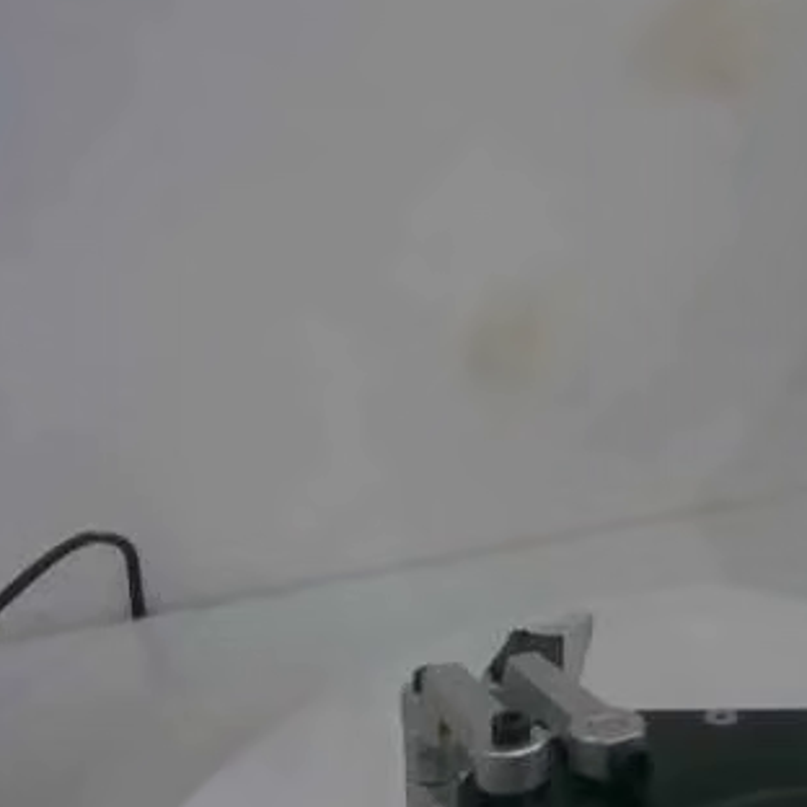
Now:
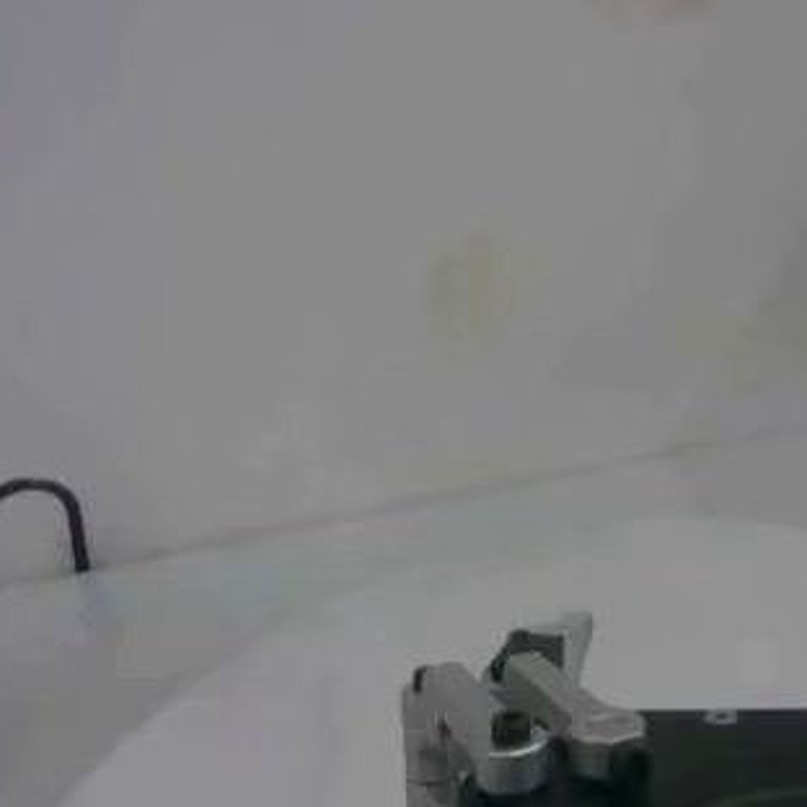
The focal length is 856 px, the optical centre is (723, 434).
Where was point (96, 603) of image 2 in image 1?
[153, 649]
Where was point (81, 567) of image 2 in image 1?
[137, 614]
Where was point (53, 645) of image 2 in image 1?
[111, 693]
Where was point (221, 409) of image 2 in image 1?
[274, 465]
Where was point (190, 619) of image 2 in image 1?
[239, 671]
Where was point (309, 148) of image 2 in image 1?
[366, 221]
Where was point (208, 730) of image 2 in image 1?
[258, 789]
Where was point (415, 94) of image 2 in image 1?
[467, 170]
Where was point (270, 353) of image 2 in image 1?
[322, 412]
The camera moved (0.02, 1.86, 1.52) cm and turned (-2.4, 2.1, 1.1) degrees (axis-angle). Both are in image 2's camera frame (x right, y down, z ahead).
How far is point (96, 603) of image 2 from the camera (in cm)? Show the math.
Match in image 1: (153, 649)
Lens distortion: too large to triangulate
Estimated depth ≈ 47.6 cm
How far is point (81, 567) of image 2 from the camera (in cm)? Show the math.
Match in image 1: (137, 614)
Lens distortion: too large to triangulate
Estimated depth ≈ 52.3 cm
